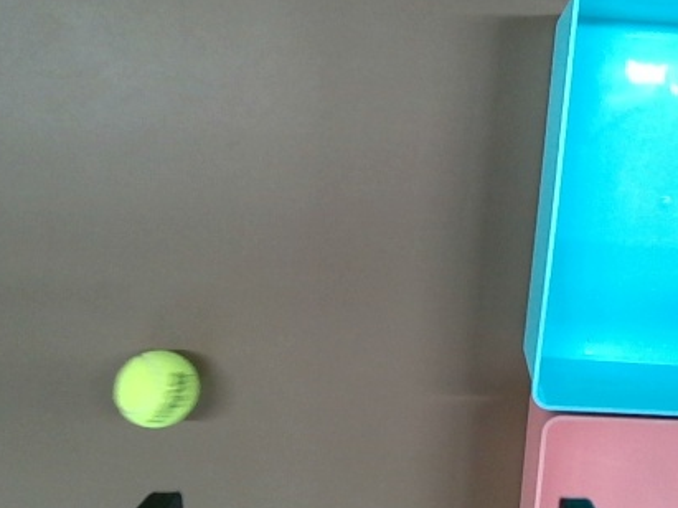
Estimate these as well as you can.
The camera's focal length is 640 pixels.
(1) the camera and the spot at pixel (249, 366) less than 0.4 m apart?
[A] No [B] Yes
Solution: A
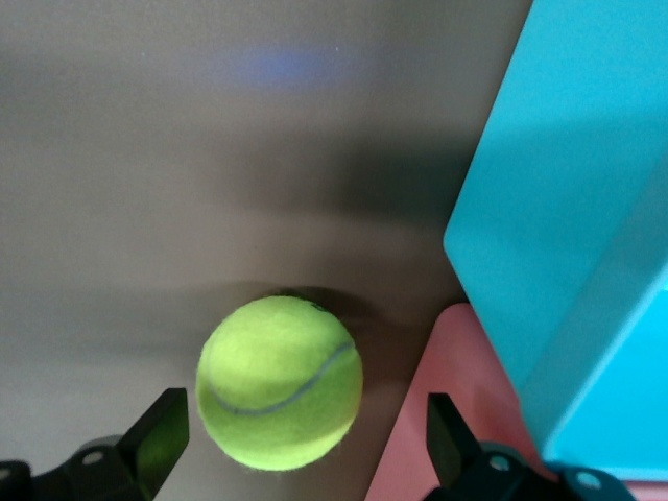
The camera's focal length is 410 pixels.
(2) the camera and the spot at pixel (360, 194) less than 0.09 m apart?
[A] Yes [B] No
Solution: B
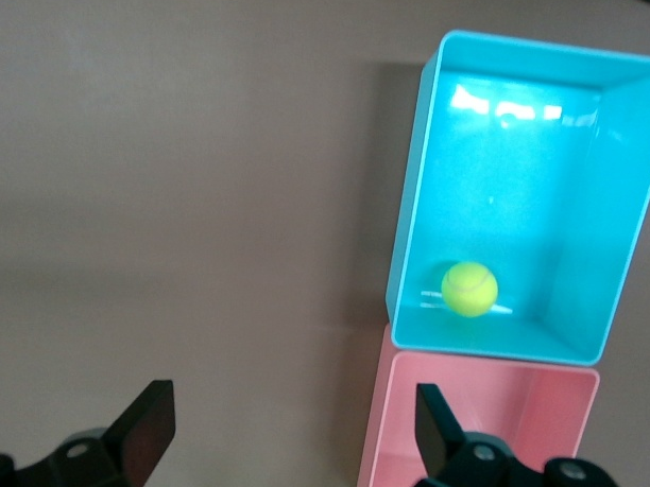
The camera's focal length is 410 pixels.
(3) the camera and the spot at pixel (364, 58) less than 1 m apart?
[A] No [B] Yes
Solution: B
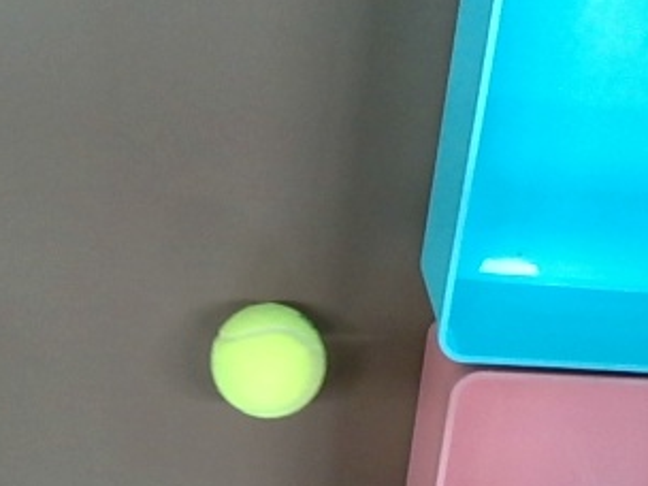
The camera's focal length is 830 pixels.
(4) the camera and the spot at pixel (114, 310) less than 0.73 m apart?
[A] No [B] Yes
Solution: B
